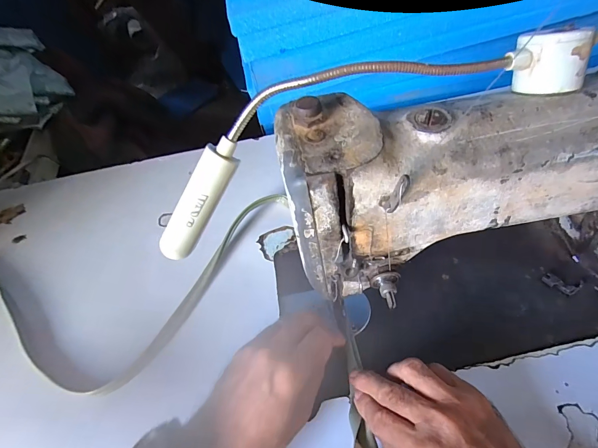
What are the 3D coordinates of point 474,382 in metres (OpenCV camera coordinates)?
(0.164, 0.147, 0.297)

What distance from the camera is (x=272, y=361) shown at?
26.8 cm

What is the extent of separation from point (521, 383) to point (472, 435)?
0.106 m

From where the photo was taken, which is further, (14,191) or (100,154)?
(100,154)

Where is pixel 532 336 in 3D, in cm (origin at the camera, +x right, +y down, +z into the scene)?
(23.5, 11.3, 31.5)

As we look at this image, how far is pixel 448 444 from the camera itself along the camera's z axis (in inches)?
8.68

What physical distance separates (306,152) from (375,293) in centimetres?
24.3

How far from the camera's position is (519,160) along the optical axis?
0.176 metres

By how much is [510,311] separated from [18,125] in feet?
3.180

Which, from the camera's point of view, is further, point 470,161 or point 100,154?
point 100,154

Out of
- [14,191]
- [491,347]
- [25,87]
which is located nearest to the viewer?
[491,347]

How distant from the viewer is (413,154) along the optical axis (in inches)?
7.06

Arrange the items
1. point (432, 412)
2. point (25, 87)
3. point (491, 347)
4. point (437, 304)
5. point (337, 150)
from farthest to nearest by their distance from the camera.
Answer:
point (25, 87)
point (437, 304)
point (491, 347)
point (432, 412)
point (337, 150)

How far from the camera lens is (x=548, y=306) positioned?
0.330 m

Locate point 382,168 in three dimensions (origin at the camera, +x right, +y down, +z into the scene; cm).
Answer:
(4.4, -2.9, 17.1)

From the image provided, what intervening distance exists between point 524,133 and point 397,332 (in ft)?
0.784

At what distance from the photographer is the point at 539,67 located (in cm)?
18.6

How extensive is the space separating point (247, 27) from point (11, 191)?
471 millimetres

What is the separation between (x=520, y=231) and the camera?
38.5cm

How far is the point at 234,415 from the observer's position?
25.8 cm

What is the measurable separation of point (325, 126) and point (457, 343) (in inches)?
10.54

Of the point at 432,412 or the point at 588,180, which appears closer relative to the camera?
the point at 588,180

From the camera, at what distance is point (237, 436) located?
0.252 metres
